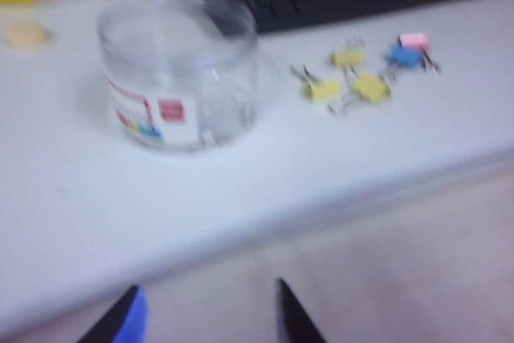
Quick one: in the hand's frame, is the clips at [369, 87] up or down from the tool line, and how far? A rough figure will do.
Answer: down: 3 centimeters
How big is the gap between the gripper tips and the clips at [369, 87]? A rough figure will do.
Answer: 24 centimeters
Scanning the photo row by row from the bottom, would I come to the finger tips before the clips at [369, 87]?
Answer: yes
